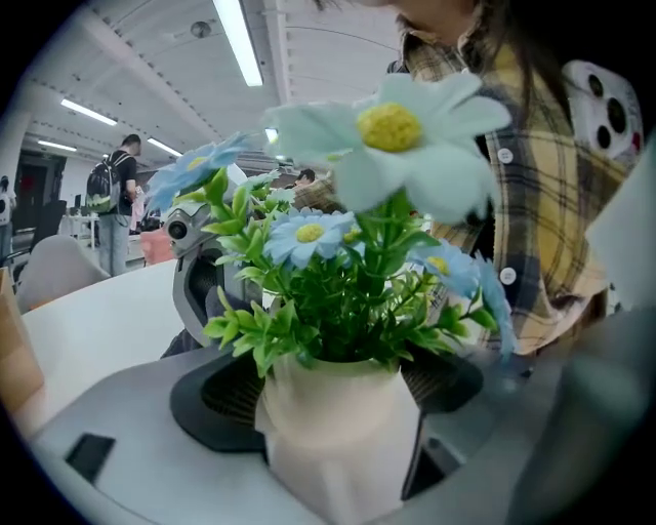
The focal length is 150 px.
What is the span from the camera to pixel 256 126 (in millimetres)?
2374
